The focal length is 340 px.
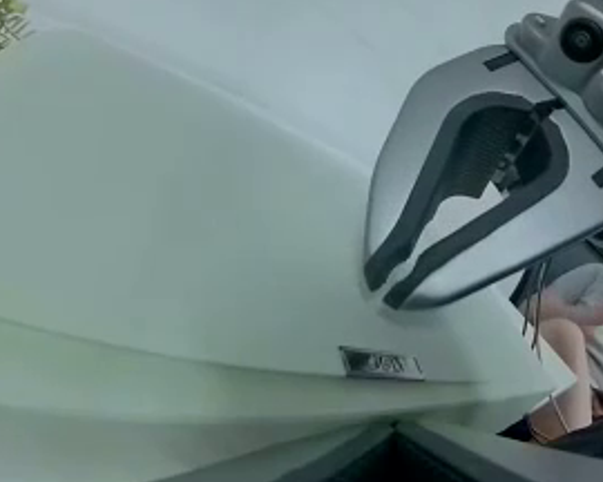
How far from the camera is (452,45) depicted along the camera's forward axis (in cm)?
63.0

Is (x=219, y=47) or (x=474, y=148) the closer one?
(x=474, y=148)

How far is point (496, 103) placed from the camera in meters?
0.113

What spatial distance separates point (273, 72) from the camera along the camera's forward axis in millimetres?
588

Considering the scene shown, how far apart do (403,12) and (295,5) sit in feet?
0.701

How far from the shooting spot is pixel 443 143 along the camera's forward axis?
0.386 ft

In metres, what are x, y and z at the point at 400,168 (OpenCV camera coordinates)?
(0.036, -0.028, 0.120)

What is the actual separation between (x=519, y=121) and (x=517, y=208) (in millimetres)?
45

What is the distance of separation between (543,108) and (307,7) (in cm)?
55.3

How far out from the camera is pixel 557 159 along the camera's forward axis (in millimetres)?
102

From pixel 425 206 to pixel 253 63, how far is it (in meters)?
0.559

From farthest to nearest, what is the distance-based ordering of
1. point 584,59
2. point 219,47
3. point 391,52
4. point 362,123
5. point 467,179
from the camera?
point 362,123
point 391,52
point 219,47
point 467,179
point 584,59

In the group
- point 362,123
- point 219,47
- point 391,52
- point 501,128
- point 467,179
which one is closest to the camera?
point 501,128

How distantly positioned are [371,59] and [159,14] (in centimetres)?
39.0

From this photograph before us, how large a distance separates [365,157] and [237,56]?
1.190 ft

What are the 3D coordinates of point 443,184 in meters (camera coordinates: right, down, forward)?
(0.056, -0.023, 0.124)

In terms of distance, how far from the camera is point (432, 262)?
0.350 ft

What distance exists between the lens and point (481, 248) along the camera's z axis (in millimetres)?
103

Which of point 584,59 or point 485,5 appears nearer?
point 584,59

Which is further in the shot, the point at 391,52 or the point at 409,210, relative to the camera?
the point at 391,52

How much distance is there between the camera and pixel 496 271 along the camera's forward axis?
10.0cm

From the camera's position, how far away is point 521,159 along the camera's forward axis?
5.24 inches

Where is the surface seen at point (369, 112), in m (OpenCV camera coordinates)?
(0.140, -0.281, 0.694)
